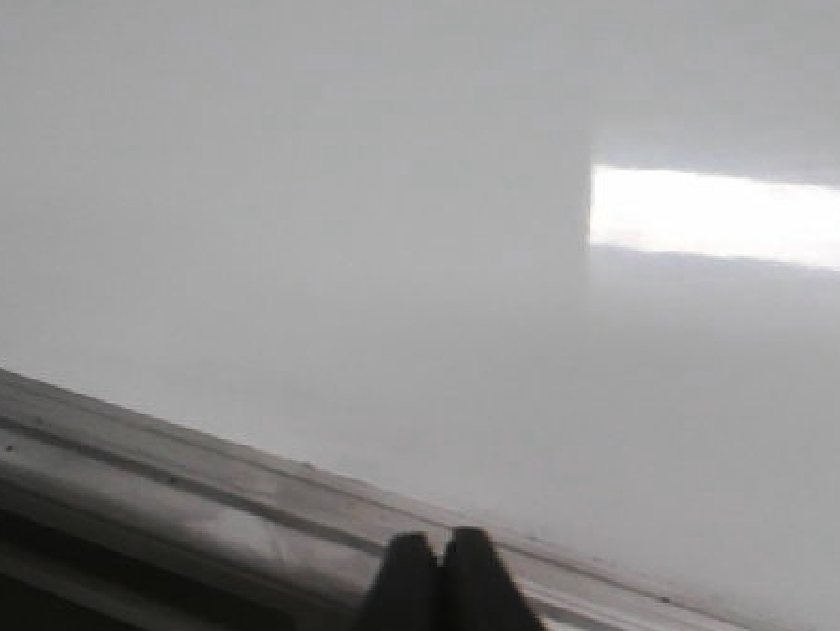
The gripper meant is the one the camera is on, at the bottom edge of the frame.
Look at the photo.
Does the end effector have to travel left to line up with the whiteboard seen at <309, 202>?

Yep

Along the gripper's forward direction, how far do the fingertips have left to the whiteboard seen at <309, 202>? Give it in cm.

About 9.0 cm.

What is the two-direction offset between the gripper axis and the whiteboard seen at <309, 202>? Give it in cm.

Left: 2.8 cm; up: 3.3 cm.

